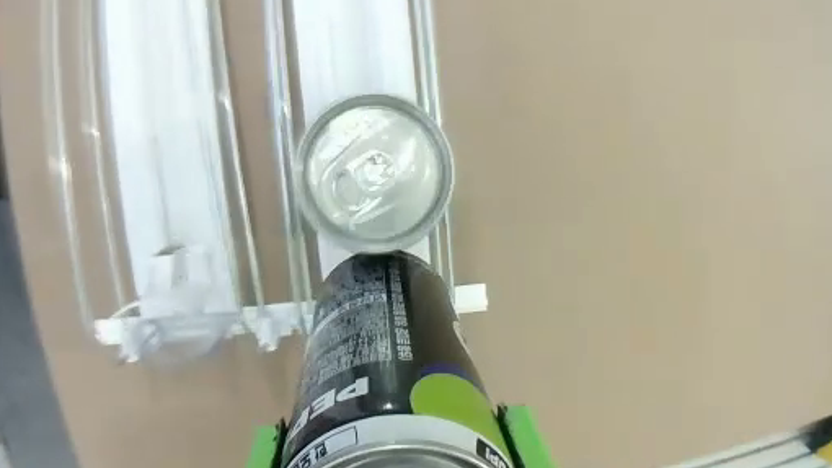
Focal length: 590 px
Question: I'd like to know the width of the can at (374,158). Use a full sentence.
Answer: The can at (374,158) is roughly 5.4 cm across.

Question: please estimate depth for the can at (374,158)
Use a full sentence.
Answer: Seen from the camera, the can at (374,158) lies at a depth of 19.8 cm.

